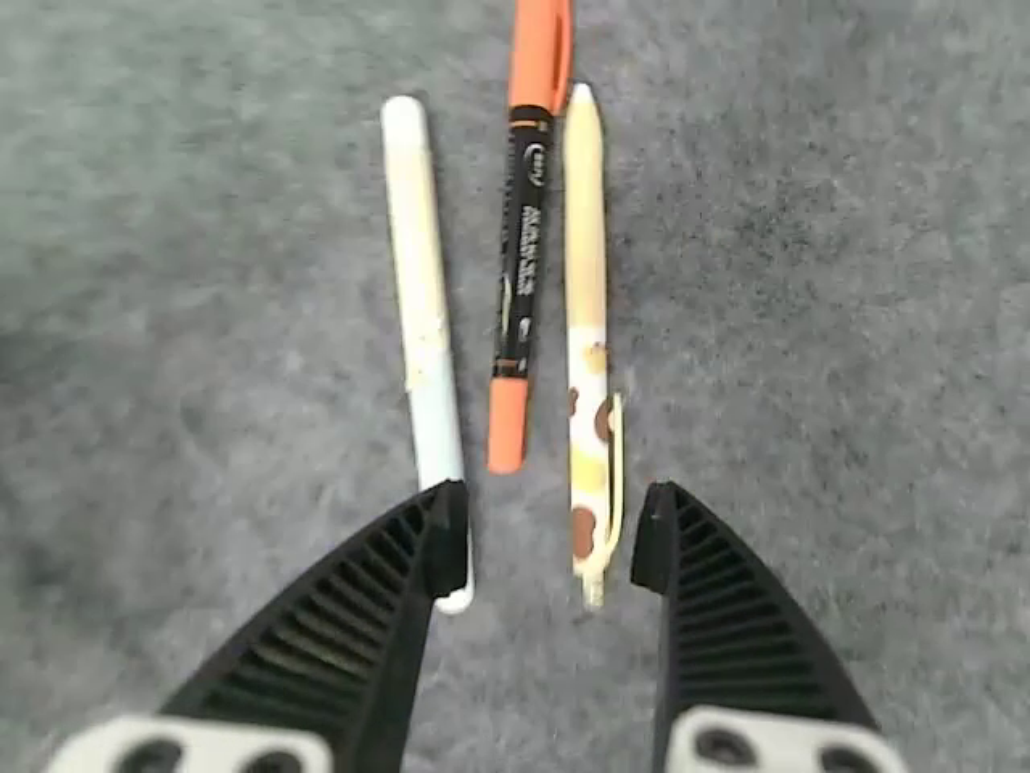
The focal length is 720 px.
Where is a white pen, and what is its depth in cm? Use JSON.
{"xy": [422, 322], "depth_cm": 21.1}
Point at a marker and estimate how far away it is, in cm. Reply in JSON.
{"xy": [523, 242], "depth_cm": 21.4}
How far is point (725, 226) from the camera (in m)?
0.221
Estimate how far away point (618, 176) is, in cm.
22.3
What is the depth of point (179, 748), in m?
0.070
